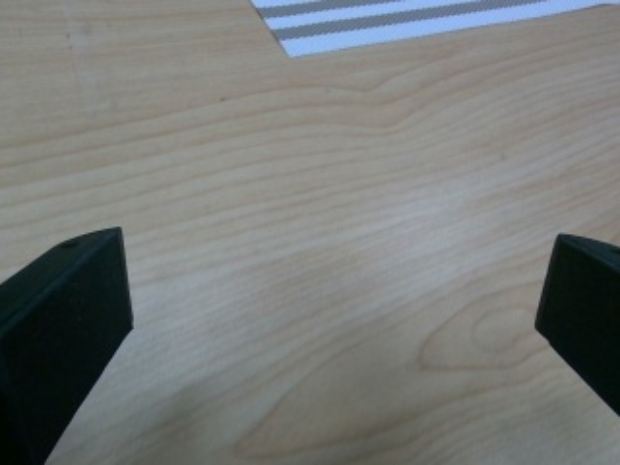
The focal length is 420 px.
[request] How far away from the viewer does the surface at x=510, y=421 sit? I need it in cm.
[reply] 11.9
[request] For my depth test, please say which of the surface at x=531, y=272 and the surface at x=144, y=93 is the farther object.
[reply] surface at x=144, y=93
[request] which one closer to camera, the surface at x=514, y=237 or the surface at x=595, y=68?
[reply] surface at x=514, y=237
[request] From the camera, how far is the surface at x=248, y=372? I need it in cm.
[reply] 11.9
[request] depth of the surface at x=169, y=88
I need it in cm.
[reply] 18.7
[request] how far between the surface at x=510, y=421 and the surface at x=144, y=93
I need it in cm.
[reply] 18.4
